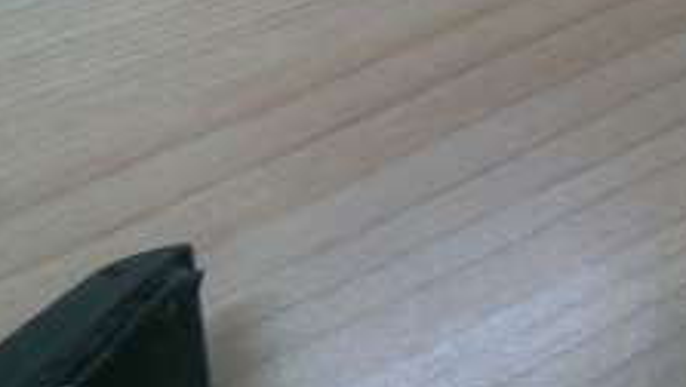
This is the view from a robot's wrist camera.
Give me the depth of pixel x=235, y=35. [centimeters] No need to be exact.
That's 14 cm.
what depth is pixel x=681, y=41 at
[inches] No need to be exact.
Roughly 5 in from the viewpoint.
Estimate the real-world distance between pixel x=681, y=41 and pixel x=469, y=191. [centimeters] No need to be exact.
roughly 5 cm
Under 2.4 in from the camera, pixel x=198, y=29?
no
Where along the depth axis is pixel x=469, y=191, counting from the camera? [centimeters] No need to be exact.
Roughly 12 cm.
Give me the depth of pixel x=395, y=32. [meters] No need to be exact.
Roughly 0.14 m from the viewpoint.
